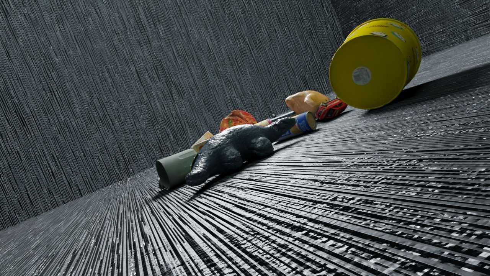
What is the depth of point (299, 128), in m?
0.959
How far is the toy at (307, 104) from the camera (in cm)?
115.7
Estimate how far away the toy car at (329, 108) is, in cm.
107.3
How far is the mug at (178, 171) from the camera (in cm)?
98.2
